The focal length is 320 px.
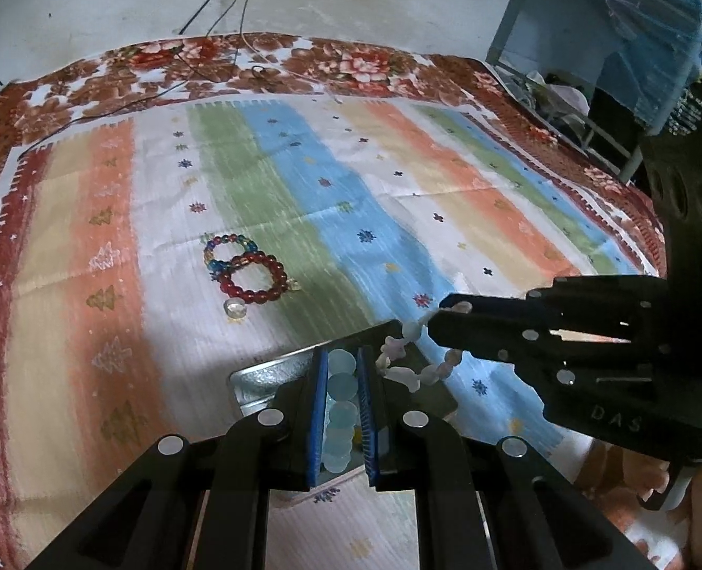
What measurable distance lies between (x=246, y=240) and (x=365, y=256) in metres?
0.145

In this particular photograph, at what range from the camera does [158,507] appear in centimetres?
4.3

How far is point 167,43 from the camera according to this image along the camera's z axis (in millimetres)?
660

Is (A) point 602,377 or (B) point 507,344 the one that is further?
(B) point 507,344

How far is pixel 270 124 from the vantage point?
559 millimetres

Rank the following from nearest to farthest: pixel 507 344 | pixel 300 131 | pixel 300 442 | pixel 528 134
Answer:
pixel 300 442 → pixel 507 344 → pixel 300 131 → pixel 528 134

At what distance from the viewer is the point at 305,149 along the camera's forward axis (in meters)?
0.519

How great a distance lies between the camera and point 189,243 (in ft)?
1.106

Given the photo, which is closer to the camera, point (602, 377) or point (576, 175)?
point (602, 377)

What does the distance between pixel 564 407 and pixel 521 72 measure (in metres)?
1.864

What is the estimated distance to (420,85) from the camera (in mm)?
946

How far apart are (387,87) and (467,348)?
99.6 centimetres

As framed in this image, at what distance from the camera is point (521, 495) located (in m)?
0.050

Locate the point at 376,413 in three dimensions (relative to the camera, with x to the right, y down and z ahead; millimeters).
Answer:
(7, 35, 82)

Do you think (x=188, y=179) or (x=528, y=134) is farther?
(x=528, y=134)

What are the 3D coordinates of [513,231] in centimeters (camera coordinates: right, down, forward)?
(29.4, -9.5, 52.5)

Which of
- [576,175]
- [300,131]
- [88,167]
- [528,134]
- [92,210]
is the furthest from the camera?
[528,134]

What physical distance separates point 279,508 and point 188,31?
1.179m

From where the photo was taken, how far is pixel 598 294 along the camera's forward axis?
130mm

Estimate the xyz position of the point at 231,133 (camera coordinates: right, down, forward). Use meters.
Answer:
(-0.216, -0.274, 0.508)

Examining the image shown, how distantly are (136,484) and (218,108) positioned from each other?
27.37 inches

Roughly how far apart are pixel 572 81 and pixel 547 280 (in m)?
1.804

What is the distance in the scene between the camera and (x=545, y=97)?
1188mm
